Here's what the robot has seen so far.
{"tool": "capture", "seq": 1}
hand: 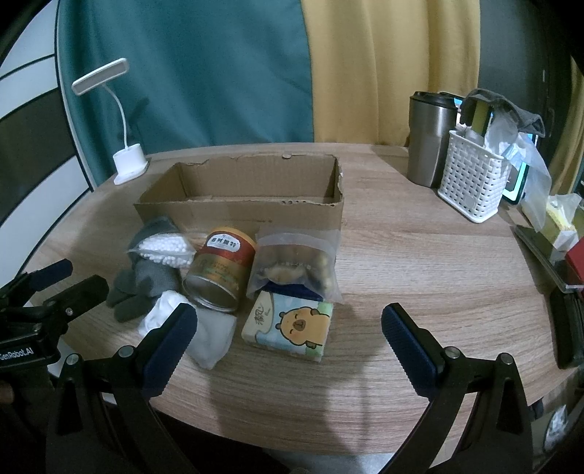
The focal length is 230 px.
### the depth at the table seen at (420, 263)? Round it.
approximately 0.22 meters

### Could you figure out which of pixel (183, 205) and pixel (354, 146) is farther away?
pixel (354, 146)

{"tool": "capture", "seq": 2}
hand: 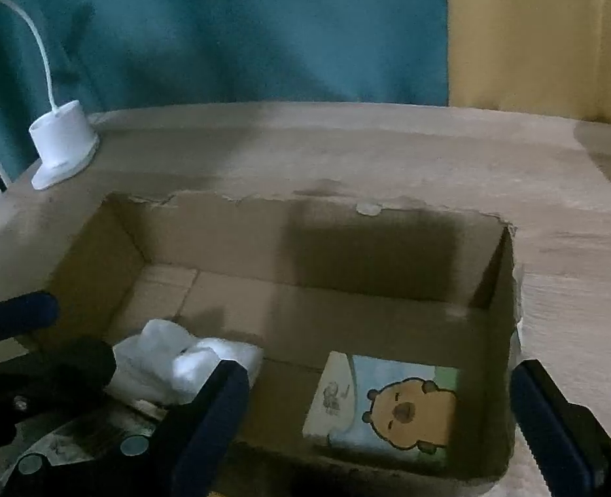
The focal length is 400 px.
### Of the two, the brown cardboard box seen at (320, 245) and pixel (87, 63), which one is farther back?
pixel (87, 63)

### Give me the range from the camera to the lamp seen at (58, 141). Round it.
approximately 0.46 meters

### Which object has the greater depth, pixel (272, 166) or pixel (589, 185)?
pixel (272, 166)

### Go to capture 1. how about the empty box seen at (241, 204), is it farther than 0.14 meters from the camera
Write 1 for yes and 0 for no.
1

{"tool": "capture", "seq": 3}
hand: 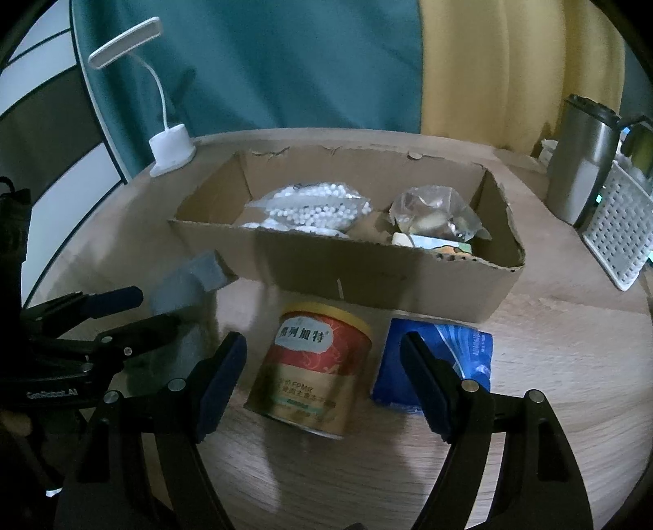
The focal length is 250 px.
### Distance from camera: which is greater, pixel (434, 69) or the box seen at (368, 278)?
pixel (434, 69)

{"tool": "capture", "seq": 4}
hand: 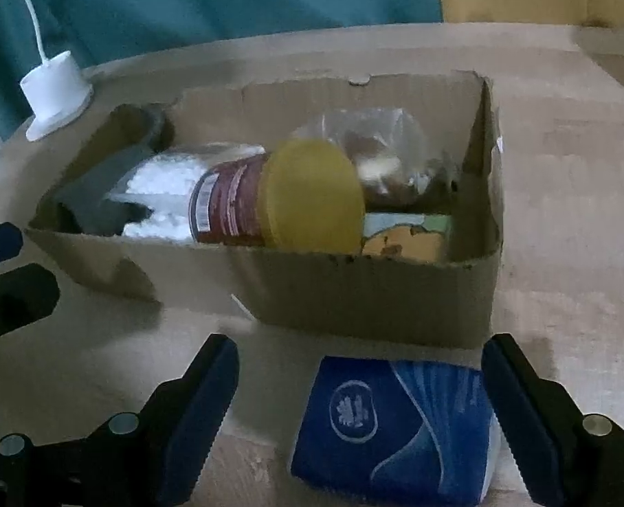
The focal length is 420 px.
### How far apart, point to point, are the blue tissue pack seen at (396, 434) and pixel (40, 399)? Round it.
approximately 0.22 meters

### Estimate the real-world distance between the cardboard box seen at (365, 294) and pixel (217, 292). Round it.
approximately 0.07 meters

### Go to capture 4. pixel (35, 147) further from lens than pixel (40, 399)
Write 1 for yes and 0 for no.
1

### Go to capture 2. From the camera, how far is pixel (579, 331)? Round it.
approximately 0.19 meters

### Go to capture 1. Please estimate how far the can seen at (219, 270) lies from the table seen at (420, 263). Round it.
approximately 0.21 meters

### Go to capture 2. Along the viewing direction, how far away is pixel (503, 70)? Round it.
approximately 0.35 meters

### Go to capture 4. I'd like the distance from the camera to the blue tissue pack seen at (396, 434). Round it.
approximately 0.15 meters

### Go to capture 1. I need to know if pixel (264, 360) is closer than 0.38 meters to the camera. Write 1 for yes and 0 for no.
1

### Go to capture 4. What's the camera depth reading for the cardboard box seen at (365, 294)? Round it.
approximately 0.16 meters

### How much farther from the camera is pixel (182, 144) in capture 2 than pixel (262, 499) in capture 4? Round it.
0.30 meters

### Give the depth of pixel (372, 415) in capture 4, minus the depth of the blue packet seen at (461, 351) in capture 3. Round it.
0.02 meters

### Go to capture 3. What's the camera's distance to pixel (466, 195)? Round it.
approximately 0.20 meters

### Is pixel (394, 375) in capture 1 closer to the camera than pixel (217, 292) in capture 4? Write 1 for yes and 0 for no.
1

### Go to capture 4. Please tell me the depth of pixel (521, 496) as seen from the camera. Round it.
approximately 0.13 meters

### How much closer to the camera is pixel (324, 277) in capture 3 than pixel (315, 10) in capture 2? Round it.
0.21 meters

